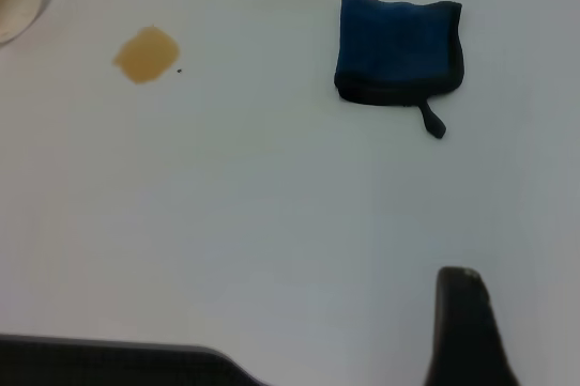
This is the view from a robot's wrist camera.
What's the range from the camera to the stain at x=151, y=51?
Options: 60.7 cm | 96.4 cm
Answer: 60.7 cm
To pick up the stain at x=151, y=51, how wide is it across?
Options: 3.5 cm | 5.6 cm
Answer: 5.6 cm
